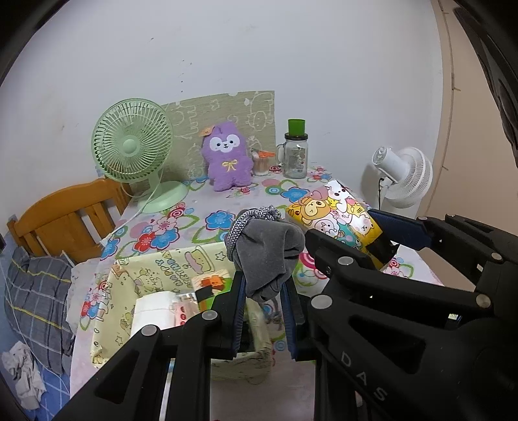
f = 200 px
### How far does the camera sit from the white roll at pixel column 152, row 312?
0.223 m.

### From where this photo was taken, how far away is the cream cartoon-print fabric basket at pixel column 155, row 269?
0.250 m.

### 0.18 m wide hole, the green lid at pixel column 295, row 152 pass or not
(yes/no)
Yes.

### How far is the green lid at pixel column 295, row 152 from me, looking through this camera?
0.576 m.

